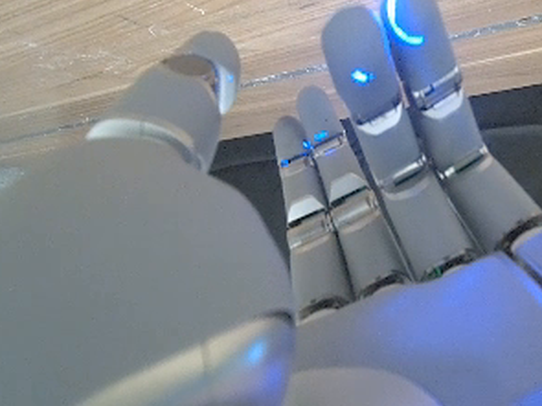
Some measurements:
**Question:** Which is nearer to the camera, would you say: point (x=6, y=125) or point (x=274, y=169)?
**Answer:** point (x=6, y=125)

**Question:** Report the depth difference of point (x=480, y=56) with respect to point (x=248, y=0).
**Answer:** My estimate is 109 mm.

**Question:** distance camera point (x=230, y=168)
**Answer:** 861 mm or so.

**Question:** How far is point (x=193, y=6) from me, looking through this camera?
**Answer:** Close to 337 mm.

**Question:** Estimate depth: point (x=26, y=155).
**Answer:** Depth: 901 mm.

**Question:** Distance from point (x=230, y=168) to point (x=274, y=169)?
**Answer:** Straight line: 99 mm.

